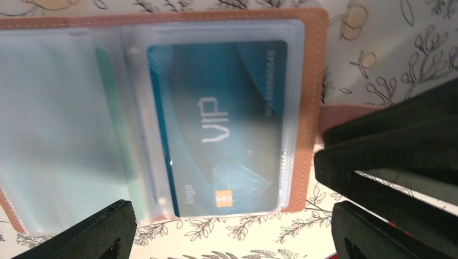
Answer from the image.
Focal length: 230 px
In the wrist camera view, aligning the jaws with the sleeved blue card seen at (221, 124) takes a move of 6 millimetres to the left and 30 millimetres up.
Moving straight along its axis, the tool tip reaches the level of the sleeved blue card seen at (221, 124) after 22 millimetres.
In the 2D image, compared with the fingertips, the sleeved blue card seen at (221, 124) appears higher.
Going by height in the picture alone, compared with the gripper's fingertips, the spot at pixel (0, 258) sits lower.
